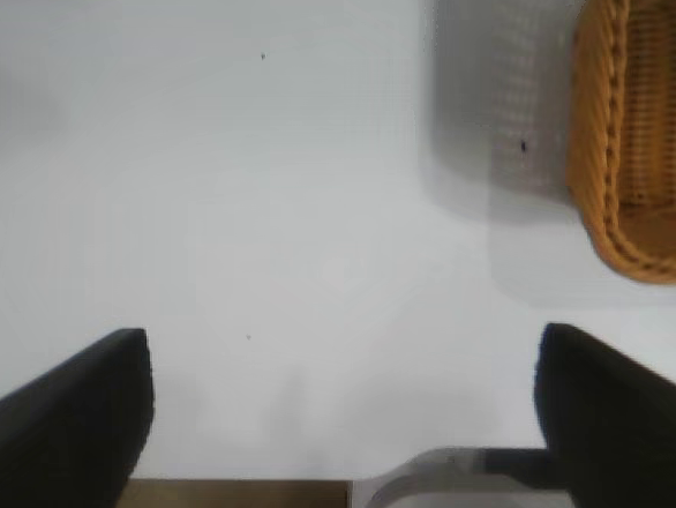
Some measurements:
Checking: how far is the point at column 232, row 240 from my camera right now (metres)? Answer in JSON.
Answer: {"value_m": 0.375}
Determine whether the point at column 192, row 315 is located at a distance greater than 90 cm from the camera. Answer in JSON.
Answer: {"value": false}
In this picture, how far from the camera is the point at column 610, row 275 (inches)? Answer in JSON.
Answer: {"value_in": 15.1}
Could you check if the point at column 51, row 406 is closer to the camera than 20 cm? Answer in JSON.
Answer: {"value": true}
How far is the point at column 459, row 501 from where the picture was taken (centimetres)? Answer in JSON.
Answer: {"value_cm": 60.1}
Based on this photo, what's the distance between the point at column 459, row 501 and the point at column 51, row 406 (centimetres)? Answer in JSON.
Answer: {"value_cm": 58.7}
